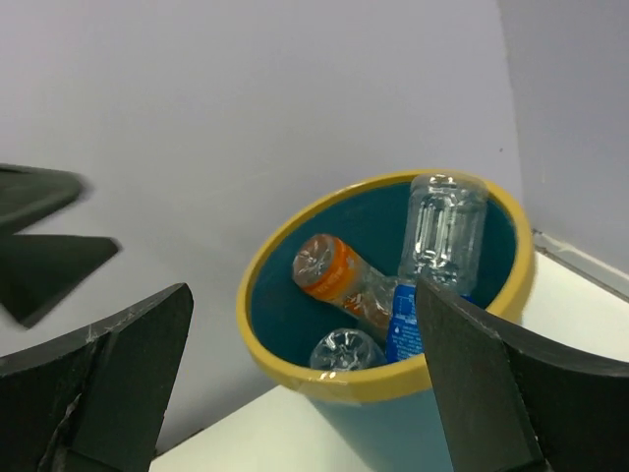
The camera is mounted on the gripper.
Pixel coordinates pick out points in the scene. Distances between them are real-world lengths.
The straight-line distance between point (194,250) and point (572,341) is 0.49 m.
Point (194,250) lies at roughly 0.50 m from the camera.
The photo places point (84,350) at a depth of 0.08 m.
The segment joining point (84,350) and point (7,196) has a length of 0.14 m.
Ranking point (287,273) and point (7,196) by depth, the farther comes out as point (287,273).
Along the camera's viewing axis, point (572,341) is 0.47 m out.
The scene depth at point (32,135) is 0.39 m.
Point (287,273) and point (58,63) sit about 0.30 m from each other.
